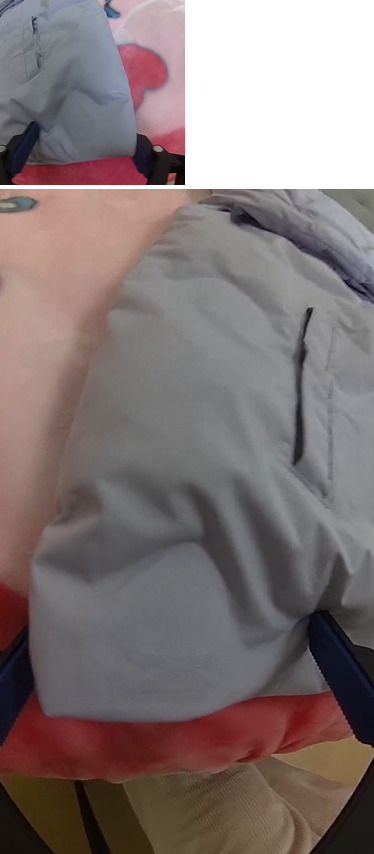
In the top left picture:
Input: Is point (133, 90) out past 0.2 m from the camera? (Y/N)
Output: N
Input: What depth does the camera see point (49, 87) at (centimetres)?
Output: 11.0 cm, roughly.
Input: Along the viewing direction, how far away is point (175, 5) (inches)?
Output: Its depth is about 5.5 in.
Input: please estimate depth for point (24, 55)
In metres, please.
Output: Maybe 0.136 m.
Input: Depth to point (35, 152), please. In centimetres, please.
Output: Around 11.0 cm.
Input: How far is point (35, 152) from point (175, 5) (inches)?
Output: I get 10.8 in.
